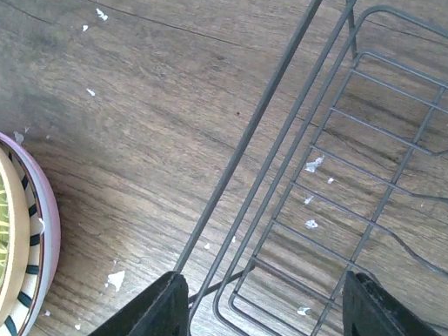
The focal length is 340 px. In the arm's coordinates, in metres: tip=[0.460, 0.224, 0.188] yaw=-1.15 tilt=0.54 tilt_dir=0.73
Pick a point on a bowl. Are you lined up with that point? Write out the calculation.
Bowl: pixel (10, 269)
Spot straight below the gripper: (303, 233)
Error right in the image ≈ -0.202 m
Error up in the image ≈ -0.025 m
Image right, in the arm's axes = (cos(yaw), sin(yaw)) = (cos(-1.15), sin(-1.15)) = (0.408, -0.913)
Image up, in the arm's axes = (-sin(yaw), cos(yaw)) = (0.913, 0.408)
Move = error right · image right + error up · image up = -0.202 · (0.408, -0.913) + (-0.025) · (0.913, 0.408) = (-0.105, 0.174) m
New position = tip + move = (0.460, 0.224) + (-0.105, 0.174) = (0.355, 0.398) m
Length of the move = √((-0.105)² + 0.174²) = 0.203 m
Lined up (within 0.02 m)? 0.203 ≥ 0.02, so no
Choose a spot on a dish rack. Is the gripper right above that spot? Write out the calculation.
Dish rack: pixel (307, 217)
Spot straight below the gripper: (303, 233)
Error right in the image ≈ 0.002 m
Error up in the image ≈ 0.011 m
Image right, in the arm's axes = (cos(yaw), sin(yaw)) = (cos(-1.15), sin(-1.15)) = (0.408, -0.913)
Image up, in the arm's axes = (-sin(yaw), cos(yaw)) = (0.913, 0.408)
Move = error right · image right + error up · image up = 0.002 · (0.408, -0.913) + 0.011 · (0.913, 0.408) = (0.011, 0.003) m
New position = tip + move = (0.460, 0.224) + (0.011, 0.003) = (0.471, 0.227) m
Length of the move = √(0.011² + 0.003²) = 0.011 m
Lined up (within 0.02 m)? 0.011 < 0.02, so yes
